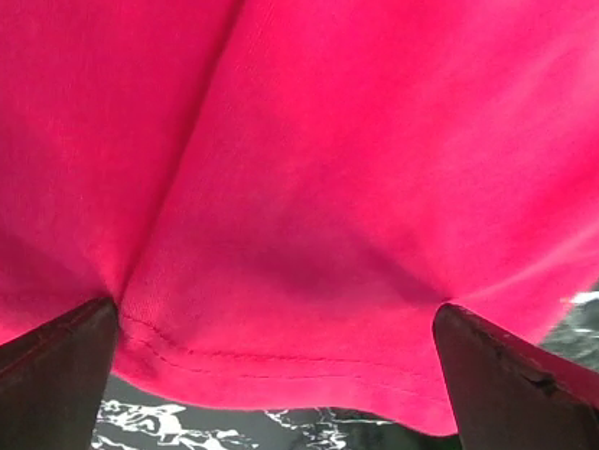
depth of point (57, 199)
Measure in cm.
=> 12.5 cm
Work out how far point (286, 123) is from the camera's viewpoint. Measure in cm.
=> 11.6 cm
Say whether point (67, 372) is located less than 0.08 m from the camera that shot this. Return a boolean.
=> False
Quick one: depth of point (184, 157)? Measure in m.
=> 0.120 m
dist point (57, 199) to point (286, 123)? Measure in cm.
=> 5.5 cm
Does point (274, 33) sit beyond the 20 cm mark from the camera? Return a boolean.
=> False
